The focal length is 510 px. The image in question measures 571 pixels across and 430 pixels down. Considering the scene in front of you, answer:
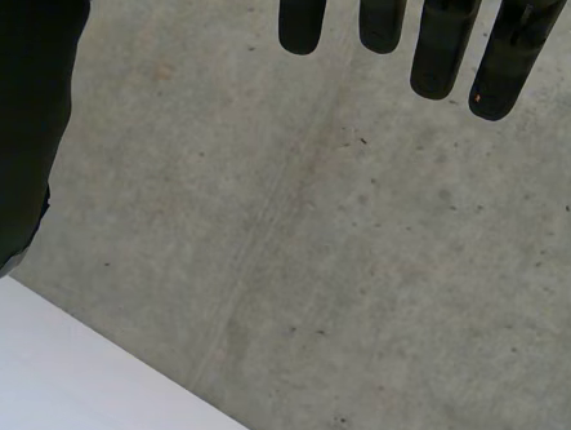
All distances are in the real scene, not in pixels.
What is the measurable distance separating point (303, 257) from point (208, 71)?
0.314 meters

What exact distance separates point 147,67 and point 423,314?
1.806 feet

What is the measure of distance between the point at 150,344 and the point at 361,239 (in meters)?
0.352

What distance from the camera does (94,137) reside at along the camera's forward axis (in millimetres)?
813

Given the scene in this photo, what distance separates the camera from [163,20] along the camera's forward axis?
2.604 feet

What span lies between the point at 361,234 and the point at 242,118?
242 millimetres

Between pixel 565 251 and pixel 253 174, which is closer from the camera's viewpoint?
pixel 565 251

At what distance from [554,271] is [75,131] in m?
0.730

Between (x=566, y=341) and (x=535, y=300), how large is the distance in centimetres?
5.8

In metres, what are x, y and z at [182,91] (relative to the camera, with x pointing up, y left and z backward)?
(0.188, 0.157, -0.774)

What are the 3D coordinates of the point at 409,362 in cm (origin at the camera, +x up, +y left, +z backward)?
(-18.9, -15.9, -64.9)

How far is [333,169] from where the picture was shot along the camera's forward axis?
69.8cm

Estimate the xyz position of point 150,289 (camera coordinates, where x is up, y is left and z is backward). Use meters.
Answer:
(-0.113, 0.204, -0.764)

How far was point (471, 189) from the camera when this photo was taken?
64.5 centimetres

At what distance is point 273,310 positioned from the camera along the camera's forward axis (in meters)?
0.706

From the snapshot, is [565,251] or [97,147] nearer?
[565,251]

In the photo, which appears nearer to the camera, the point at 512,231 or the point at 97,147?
the point at 512,231

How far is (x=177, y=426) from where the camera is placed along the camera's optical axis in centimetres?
61.8

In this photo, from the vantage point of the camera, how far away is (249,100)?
0.742 metres

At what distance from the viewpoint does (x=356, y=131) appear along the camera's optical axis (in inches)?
27.30

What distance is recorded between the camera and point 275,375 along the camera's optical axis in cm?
69.8
